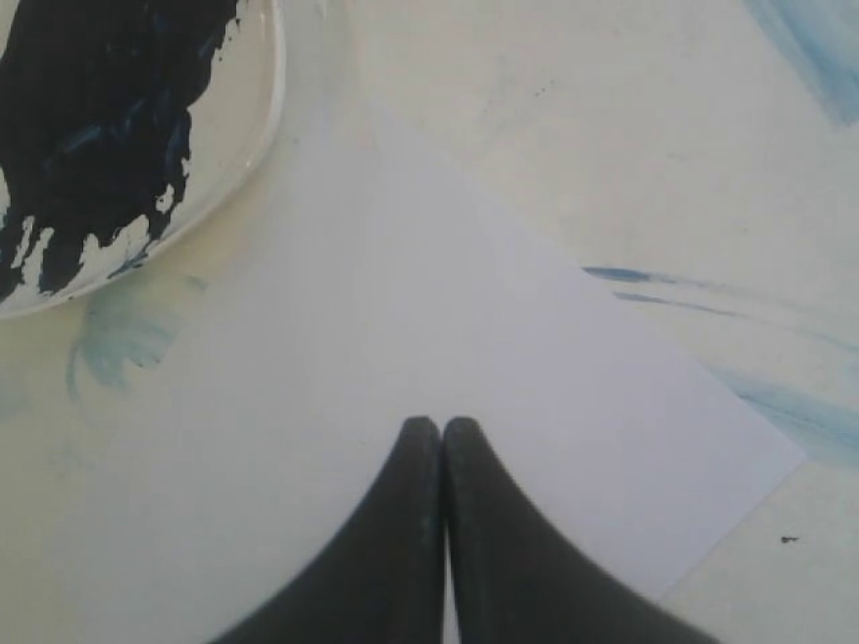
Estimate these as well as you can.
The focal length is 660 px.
### Distance from the end of the fingers to the paper at <404, 309>, please. Measure in inches.
4.6 inches

